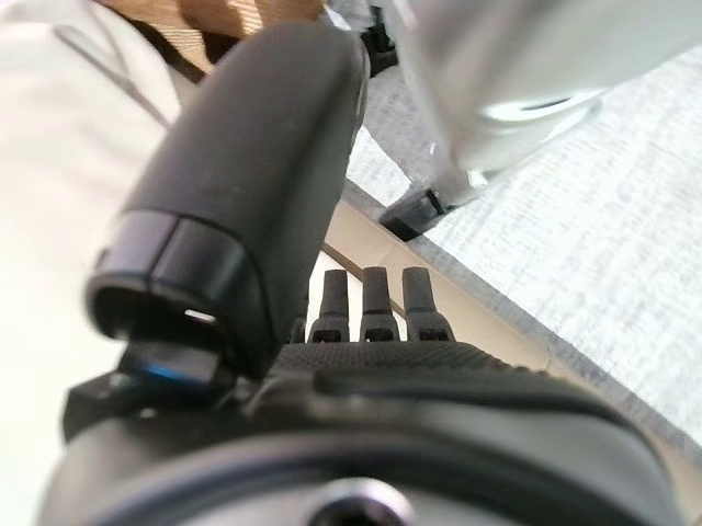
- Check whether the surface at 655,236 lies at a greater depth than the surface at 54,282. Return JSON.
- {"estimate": true}
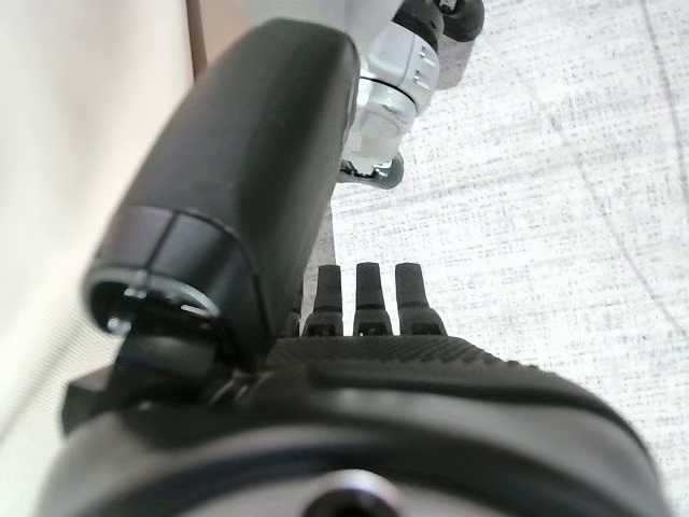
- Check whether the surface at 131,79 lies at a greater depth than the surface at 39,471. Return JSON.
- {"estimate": true}
